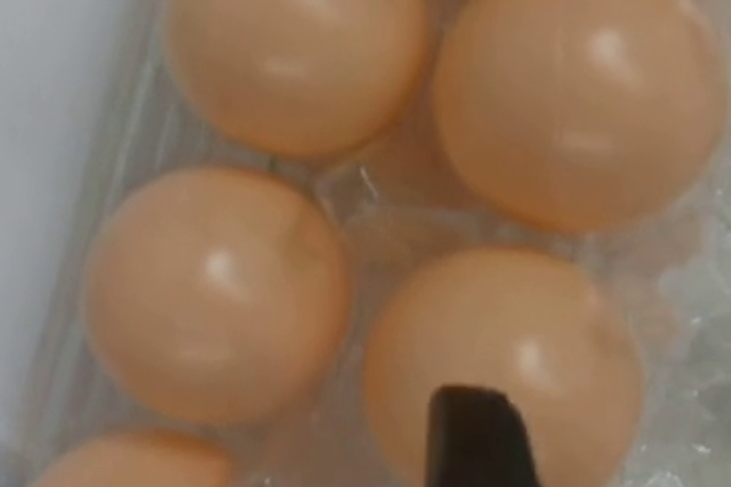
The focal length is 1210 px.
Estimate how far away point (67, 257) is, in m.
0.255
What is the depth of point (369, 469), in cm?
21.6
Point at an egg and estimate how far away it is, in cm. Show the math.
Location: (579, 85)
Opposite edges: (443, 46), (719, 138)
Size in pixels = √((719 − 443)² + (138 − 46)²) = 291 px
Actual size ≈ 4.3 cm
Depth = focal length × actual size / size in pixels = 1210 × 4.3 / 291 = 17.9 cm
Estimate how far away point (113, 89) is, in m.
0.254
